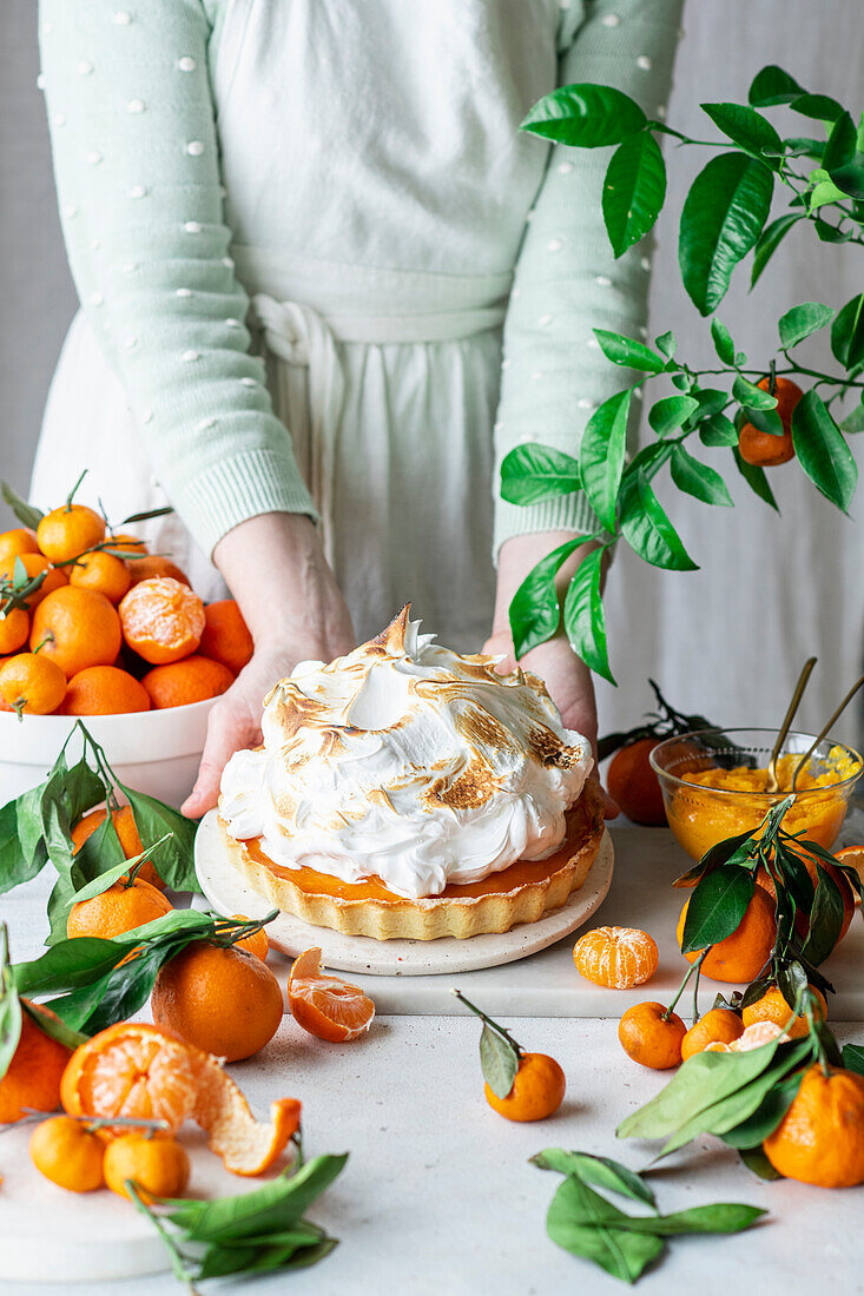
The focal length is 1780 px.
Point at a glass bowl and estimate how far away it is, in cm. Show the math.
Position in the image: (736, 786)
Edge pixels: (660, 786), (855, 782)
Size in the image = sqrt((855 - 660)**2 + (786 - 782)**2) = 195 px
Real size ~ 13.6 cm
Distance from the camera = focal length * real size / size in the image = 1780 * 13.6 / 195 = 124.1 cm
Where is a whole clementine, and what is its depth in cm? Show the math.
Position in the image: (218, 999)
Edge pixels: (157, 977), (279, 1022)
Size in the image = sqrt((279 - 157)**2 + (1022 - 977)**2) = 130 px
Real size ~ 7.3 cm
Distance from the camera = focal length * real size / size in the image = 1780 * 7.3 / 130 = 100.0 cm
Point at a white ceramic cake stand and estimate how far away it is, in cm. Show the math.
Position in the image: (394, 950)
Edge pixels: (210, 904), (568, 934)
Size in the image = sqrt((568 - 210)**2 + (934 - 904)**2) = 359 px
Real size ~ 22.9 cm
Distance from the camera = focal length * real size / size in the image = 1780 * 22.9 / 359 = 113.5 cm
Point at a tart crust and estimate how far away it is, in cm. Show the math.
Position in the image: (433, 910)
Edge pixels: (261, 894), (585, 877)
Size in the image = sqrt((585 - 261)**2 + (894 - 877)**2) = 324 px
Real size ~ 20.7 cm
Distance from the camera = focal length * real size / size in the image = 1780 * 20.7 / 324 = 113.7 cm
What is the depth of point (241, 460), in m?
1.416
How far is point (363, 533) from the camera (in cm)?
164.8
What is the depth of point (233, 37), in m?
1.466
